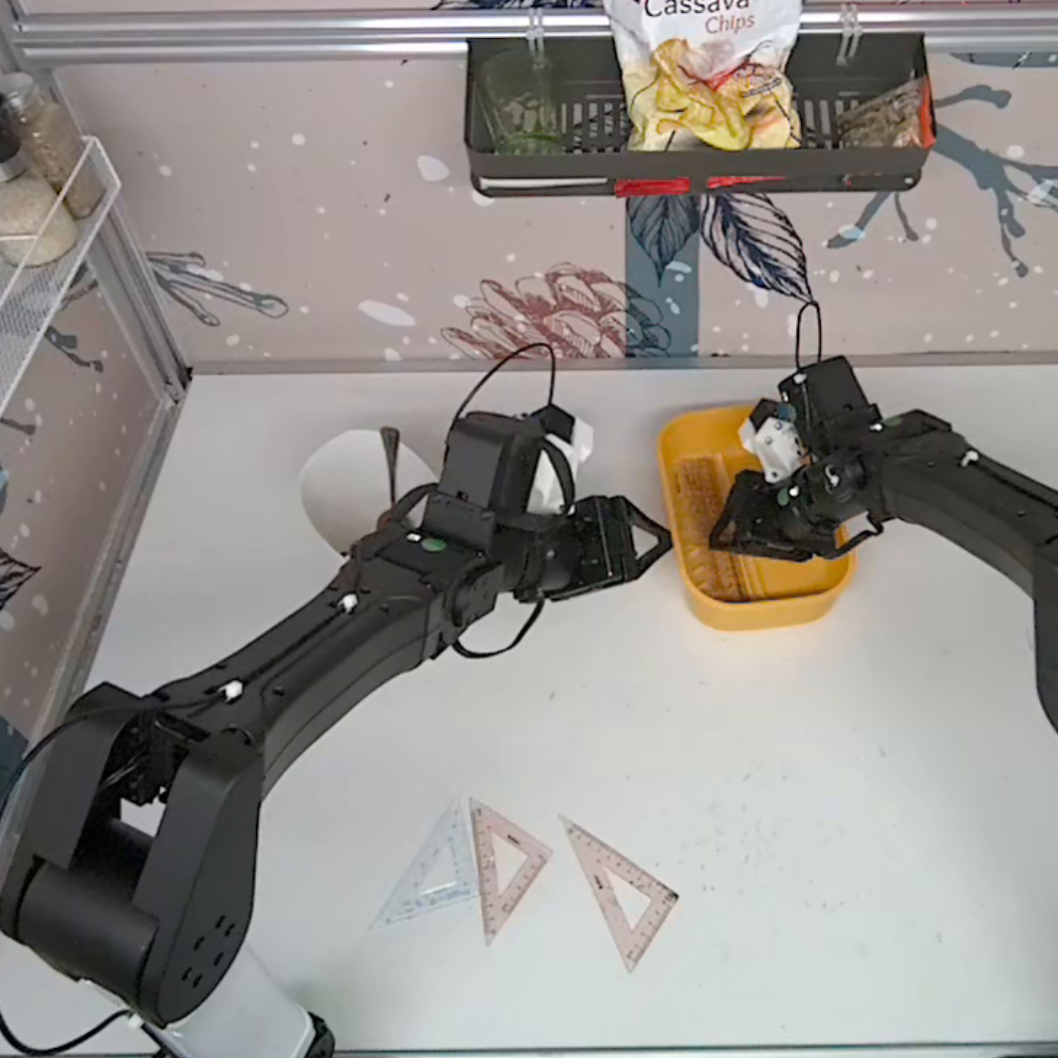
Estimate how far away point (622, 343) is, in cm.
126.2
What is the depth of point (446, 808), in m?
0.898
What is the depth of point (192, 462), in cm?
117.1
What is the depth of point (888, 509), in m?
0.771
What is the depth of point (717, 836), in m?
0.884
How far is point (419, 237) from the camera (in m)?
1.137
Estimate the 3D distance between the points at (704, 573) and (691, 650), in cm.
7.9
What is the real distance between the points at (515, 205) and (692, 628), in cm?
48.6
